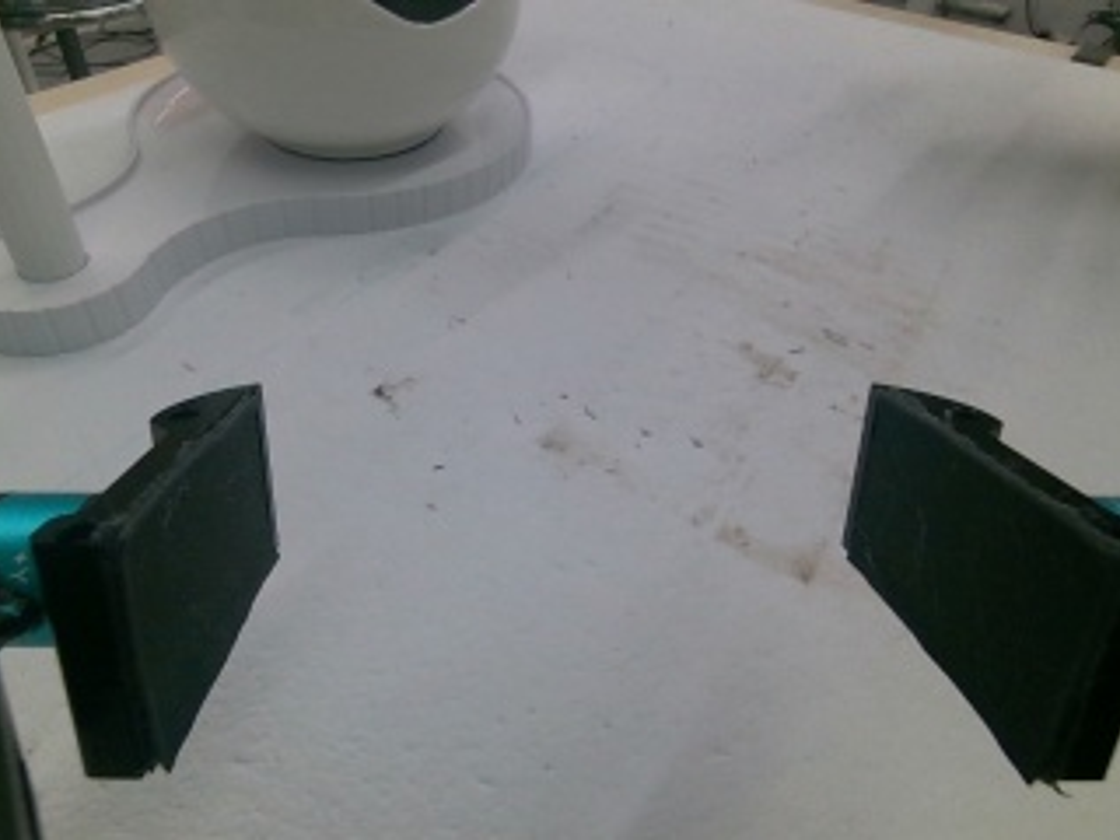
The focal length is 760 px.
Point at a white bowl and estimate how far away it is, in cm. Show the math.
Position in the image: (341, 78)
Opposite edges: (187, 78), (488, 78)
Size in pixels = 488 - 187 = 301 px
Real size ≈ 10.6 cm
Depth = focal length · real size / size in pixels = 760 · 10.6 / 301 = 26.8 cm
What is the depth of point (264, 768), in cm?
14.0
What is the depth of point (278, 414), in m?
0.208
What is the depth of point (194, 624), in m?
0.075
